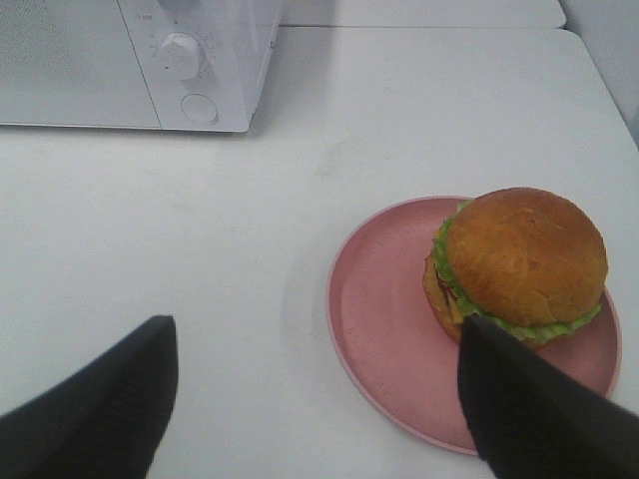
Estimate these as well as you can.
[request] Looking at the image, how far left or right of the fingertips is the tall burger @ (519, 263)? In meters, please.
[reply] right 0.129 m
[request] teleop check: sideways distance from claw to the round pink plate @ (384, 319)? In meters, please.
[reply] right 0.056 m
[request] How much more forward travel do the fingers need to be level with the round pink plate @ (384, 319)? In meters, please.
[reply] 0.234 m
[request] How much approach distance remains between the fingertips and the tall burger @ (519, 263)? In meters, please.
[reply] 0.180 m
